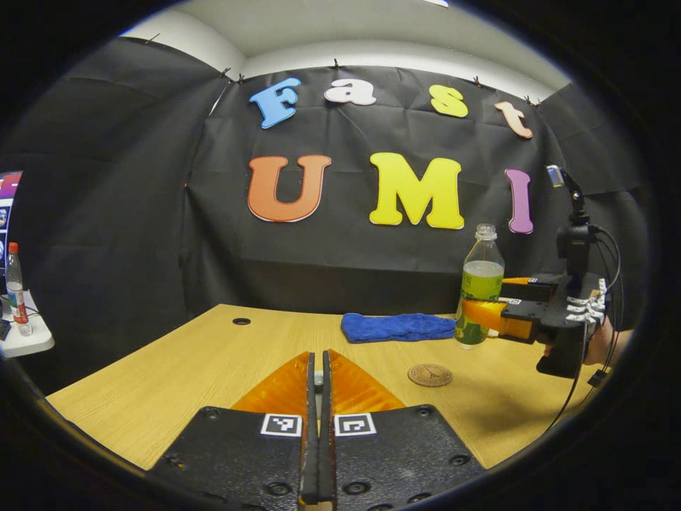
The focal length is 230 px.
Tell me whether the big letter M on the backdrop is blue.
No, the big letter M is yellow.

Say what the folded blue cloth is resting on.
The blue cloth is resting on the wooden table.

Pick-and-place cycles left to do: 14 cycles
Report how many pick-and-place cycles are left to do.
There are 14 cycles left to do.

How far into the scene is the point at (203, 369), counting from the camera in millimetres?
288

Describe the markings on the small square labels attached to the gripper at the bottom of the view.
black-and-white square marker patterns

